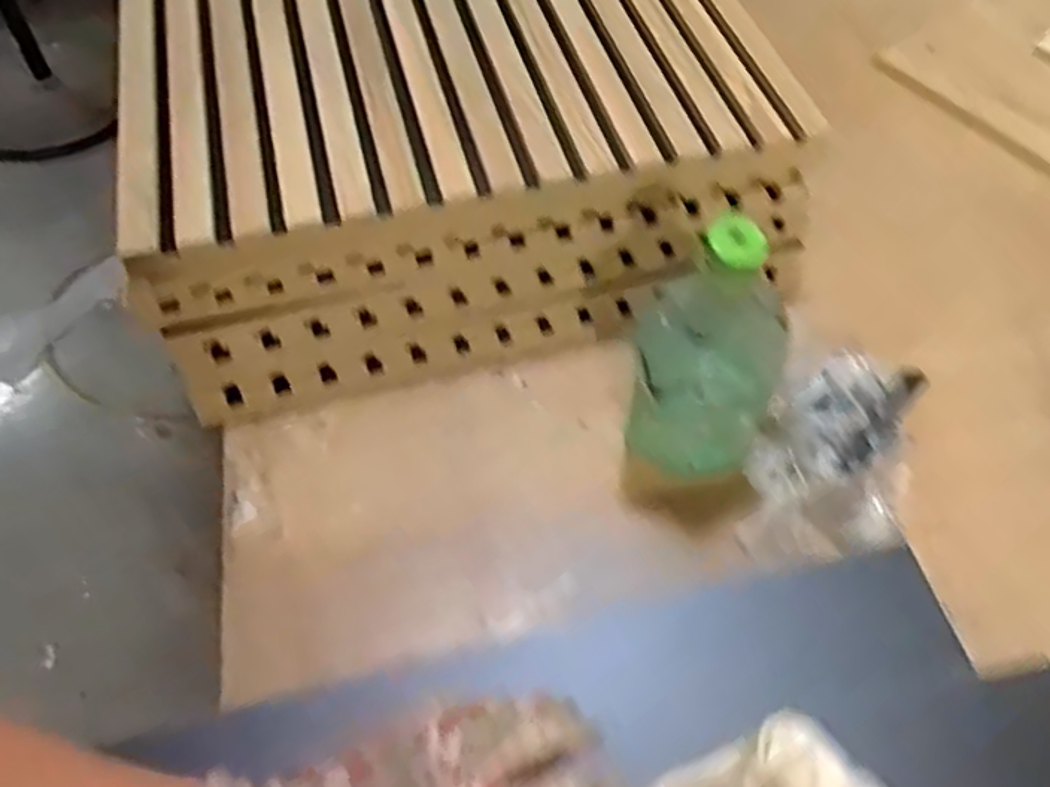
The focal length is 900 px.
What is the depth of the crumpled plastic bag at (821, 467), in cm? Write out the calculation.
Edges: (830, 354), (830, 559)
Actual span ≈ 13.2 cm
Span in pixels = 559 - 354 = 205 px
Depth = focal length × actual span / span in pixels = 900 × 13.2 / 205 = 58.0 cm
